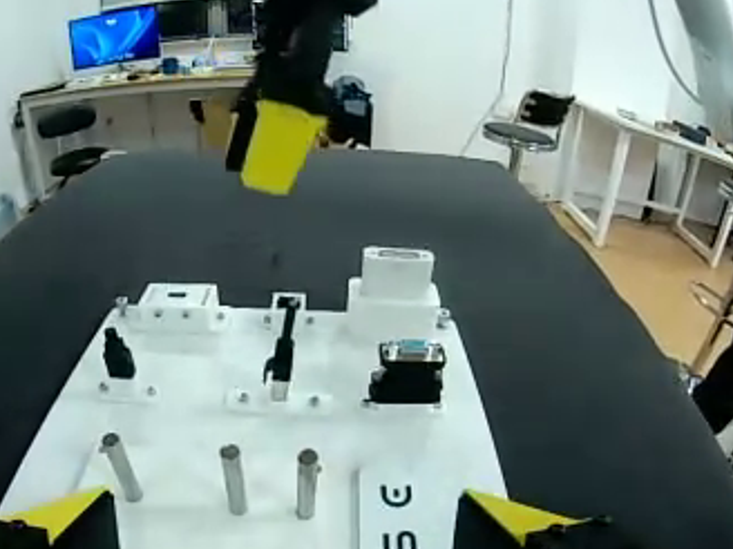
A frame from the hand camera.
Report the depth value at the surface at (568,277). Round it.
44 cm
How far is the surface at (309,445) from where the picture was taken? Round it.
23 cm
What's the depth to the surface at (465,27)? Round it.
265 cm
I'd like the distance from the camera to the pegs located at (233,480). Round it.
17 cm
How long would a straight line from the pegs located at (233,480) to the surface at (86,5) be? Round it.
354 cm
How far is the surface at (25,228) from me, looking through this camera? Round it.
46 cm
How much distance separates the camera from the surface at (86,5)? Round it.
246 cm
